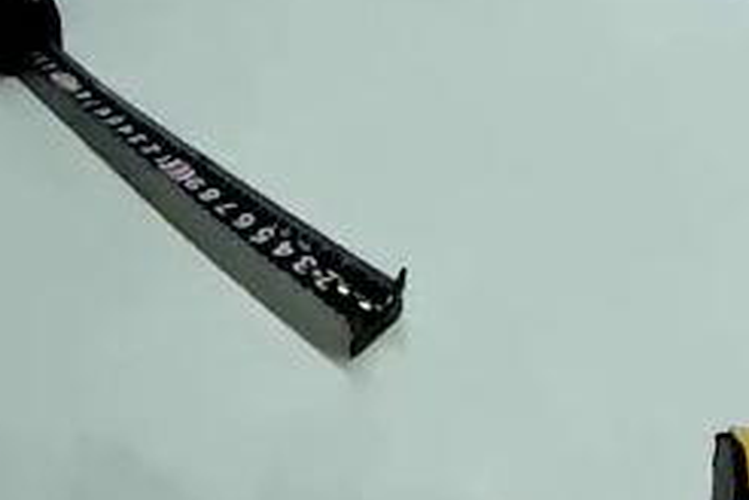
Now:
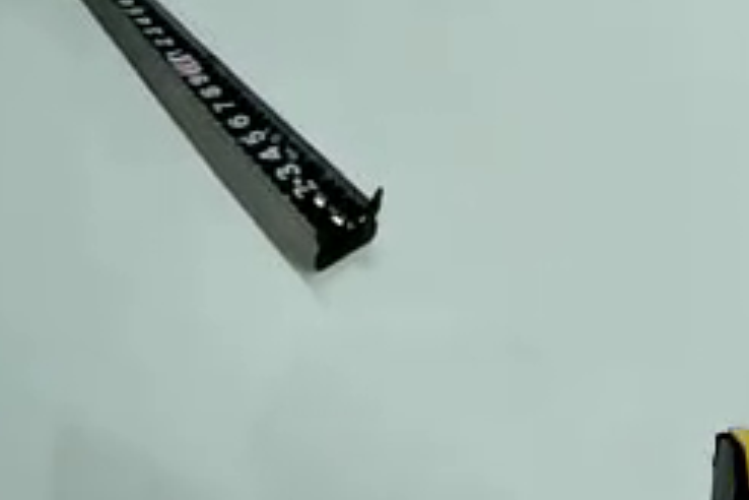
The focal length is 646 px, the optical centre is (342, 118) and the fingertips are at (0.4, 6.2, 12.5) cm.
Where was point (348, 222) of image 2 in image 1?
[376, 305]
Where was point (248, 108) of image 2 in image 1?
[251, 205]
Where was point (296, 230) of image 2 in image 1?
[327, 322]
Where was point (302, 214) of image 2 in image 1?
[330, 306]
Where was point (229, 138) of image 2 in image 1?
[238, 239]
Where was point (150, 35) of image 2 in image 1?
[135, 143]
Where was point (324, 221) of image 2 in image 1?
[352, 308]
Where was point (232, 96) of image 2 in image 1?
[233, 195]
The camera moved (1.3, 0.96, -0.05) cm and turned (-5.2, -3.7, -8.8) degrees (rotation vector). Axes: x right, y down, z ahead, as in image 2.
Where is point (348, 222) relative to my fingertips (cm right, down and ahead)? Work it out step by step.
In image 1: (376, 305)
Lens distortion: small
Without the rotation = (376, 305) rotated by (5.2, 3.7, 8.8) degrees = (393, 250)
Parallax in x = 393 - 348 = 45 px
Pixels from centre = 393 - 342 = 51 px
Depth = (focal length × move right - pixels from centre × move ahead) / parallax = (646 × 1.3 - 51 × (-0.05)) / 45 = (839.8 - (-2.55)) / 45 = 842.35 / 45 = 18.7 cm
Right of the camera = (x - centre x) × depth / focal length = (348 - 342) × 18.7 / 646 = 0.2 cm
Down from the camera = (y - centre y) × depth / focal length = (222 - 118) × 18.7 / 646 = 3.0 cm
Offset = (right, down, depth) - fingertips = (0.2, 3.0, 18.7) - (0.4, 6.2, 12.5) = (-0.2, -3.2, 6.2) cm
If I closed now, would that point be between the fingertips? no
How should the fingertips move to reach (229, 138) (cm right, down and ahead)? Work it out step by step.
In image 1: (238, 239)
Lens distortion: small
Without the rotation = (238, 239) rotated by (5.2, 3.7, 8.8) degrees = (269, 165)
Parallax in x = 269 - 229 = 40 px
Pixels from centre = 269 - 342 = -73 px
Depth = (focal length × move right - pixels from centre × move ahead) / parallax = (646 × 1.3 - (-73) × (-0.05)) / 40 = (839.8 - 3.65) / 40 = 836.15 / 40 = 20.9 cm
Right of the camera = (x - centre x) × depth / focal length = (229 - 342) × 20.9 / 646 = -3.7 cm
Down from the camera = (y - centre y) × depth / focal length = (138 - 118) × 20.9 / 646 = 0.6 cm
Offset = (right, down, depth) - fingertips = (-3.7, 0.6, 20.9) - (0.4, 6.2, 12.5) = (-4.1, -5.6, 8.4) cm
If I closed now, would that point be between the fingertips? no
